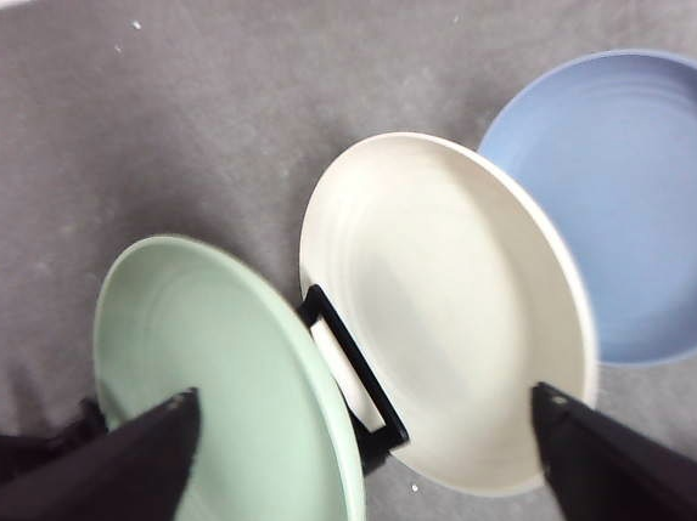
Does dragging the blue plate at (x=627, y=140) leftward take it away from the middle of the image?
no
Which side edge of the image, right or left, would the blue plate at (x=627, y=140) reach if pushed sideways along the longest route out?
left
